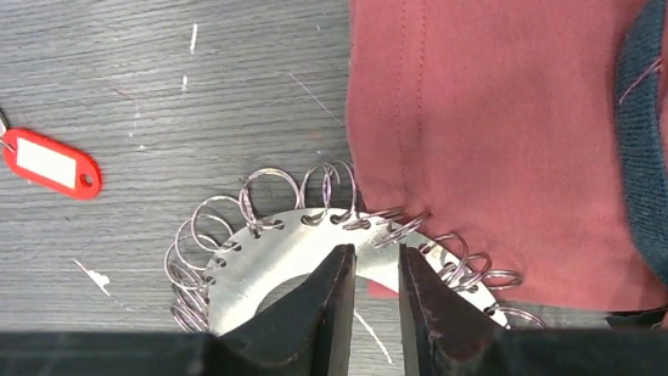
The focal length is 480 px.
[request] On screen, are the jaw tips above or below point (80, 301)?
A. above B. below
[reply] A
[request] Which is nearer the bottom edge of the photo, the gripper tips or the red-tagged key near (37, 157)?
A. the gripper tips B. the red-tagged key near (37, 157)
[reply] A
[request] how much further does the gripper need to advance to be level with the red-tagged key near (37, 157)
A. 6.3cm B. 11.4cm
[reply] A
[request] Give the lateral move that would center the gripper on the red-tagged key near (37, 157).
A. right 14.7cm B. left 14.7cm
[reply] B
